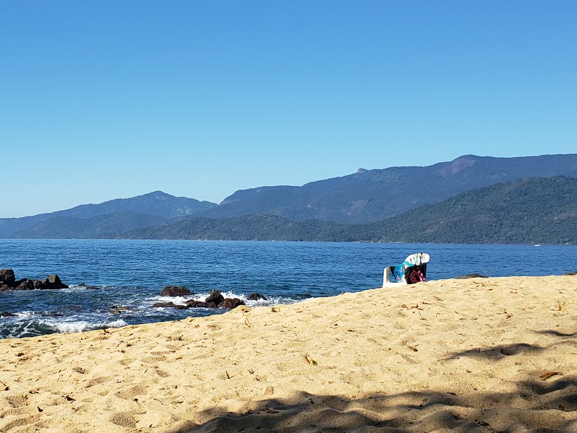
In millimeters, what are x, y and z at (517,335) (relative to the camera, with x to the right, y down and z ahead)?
(2631, 1396, 7578)

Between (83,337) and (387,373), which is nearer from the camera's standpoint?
(387,373)

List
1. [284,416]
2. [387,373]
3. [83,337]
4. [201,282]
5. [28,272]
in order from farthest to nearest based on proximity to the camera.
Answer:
1. [28,272]
2. [201,282]
3. [83,337]
4. [387,373]
5. [284,416]

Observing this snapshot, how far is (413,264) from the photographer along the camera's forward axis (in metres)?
21.2

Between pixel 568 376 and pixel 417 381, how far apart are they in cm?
129

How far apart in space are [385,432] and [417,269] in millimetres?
16421

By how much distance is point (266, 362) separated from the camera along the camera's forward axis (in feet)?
23.7

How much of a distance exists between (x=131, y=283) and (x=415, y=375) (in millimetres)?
36677

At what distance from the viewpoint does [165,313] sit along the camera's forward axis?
928 inches

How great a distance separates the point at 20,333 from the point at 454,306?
570 inches

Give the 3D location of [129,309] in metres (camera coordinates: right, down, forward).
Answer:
(-7.28, 4.24, 25.15)

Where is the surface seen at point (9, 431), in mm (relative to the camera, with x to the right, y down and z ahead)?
(-2767, 2142, 5319)

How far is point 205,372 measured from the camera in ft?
23.0

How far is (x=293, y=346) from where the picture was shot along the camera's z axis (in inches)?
317

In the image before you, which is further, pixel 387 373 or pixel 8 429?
pixel 387 373

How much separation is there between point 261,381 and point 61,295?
27747 mm

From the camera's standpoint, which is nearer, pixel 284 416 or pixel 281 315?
pixel 284 416

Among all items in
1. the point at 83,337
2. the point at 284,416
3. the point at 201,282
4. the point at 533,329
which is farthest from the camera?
the point at 201,282

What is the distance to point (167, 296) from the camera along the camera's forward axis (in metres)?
30.7

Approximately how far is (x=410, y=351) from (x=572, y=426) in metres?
2.59

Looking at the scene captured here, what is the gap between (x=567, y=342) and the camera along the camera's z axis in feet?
23.3

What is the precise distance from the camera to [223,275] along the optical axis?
50340mm

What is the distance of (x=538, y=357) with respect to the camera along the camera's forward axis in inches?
259
